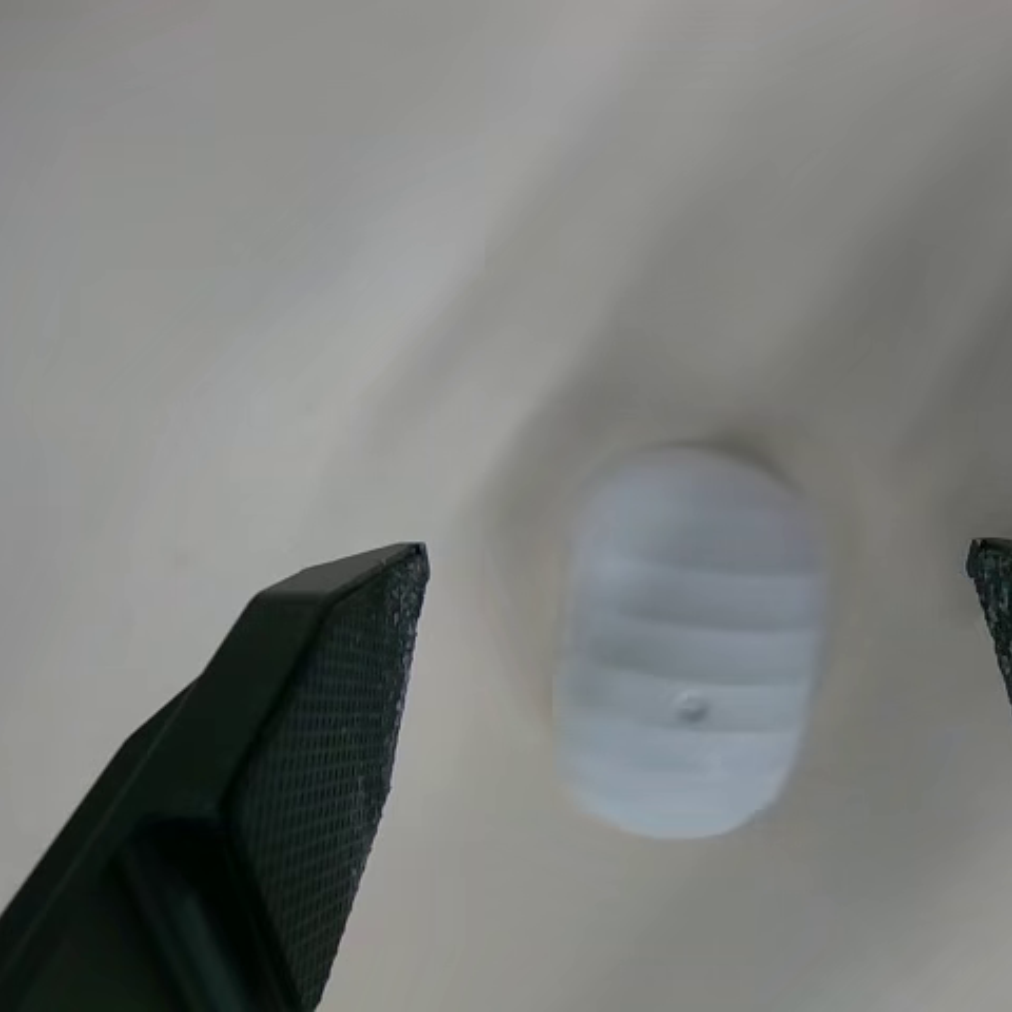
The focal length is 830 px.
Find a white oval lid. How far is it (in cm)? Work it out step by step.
Position in the image: (688, 639)
Opposite edges: (563, 627), (818, 661)
Size in pixels = sqrt((818 - 563)**2 + (661 - 627)**2) = 257 px
Physical size ~ 4.1 cm
Distance = focal length * physical size / size in pixels = 830 * 4.1 / 257 = 13.2 cm
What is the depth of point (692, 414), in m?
0.135
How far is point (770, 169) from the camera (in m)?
0.132
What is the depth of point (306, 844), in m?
0.066
